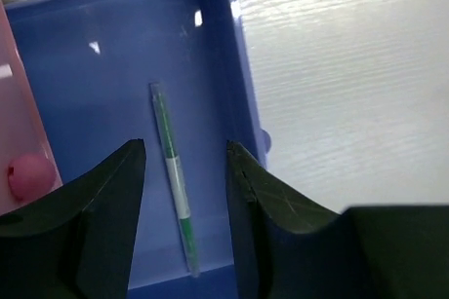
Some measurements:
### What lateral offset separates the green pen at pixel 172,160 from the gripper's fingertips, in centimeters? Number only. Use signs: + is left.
1.2

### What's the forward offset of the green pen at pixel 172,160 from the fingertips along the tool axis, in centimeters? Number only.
6.5

